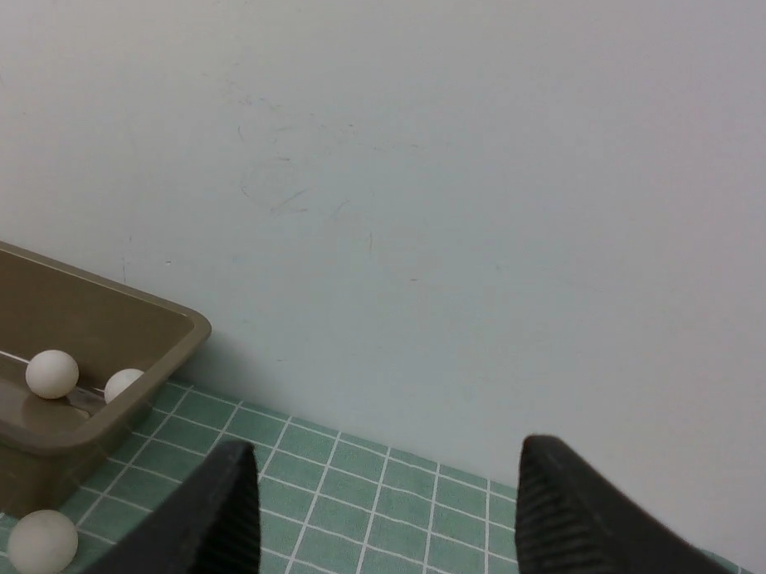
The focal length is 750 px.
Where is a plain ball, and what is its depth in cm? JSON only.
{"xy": [53, 373], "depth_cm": 61.6}
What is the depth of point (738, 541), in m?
0.683
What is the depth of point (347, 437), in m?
0.699
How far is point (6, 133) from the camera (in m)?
0.649
